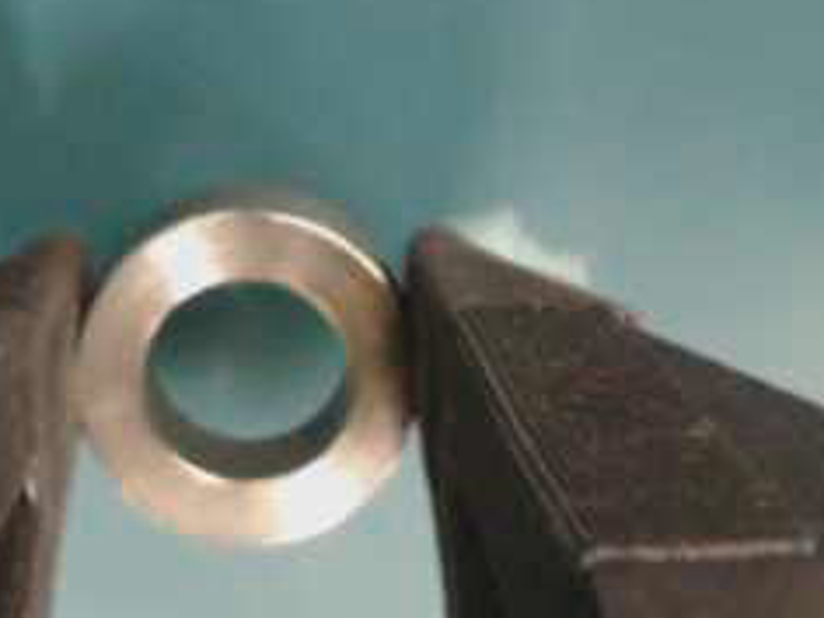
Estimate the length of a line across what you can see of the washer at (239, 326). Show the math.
True span ≈ 2.5 cm
Endpoints: (239, 207), (239, 542)
Apparent span = 542 − 207 = 335 px
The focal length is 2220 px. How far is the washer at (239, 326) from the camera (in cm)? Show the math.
Depth = focal length × true span ÷ apparent span = 2220 × 2.5 ÷ 335 = 16.6 cm
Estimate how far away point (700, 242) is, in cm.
15.7
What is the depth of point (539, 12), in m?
0.152
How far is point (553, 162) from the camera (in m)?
0.155
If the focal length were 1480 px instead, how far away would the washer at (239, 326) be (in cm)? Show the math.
Depth = focal length × true span ÷ apparent span = 1480 × 2.5 ÷ 335 = 11.0 cm
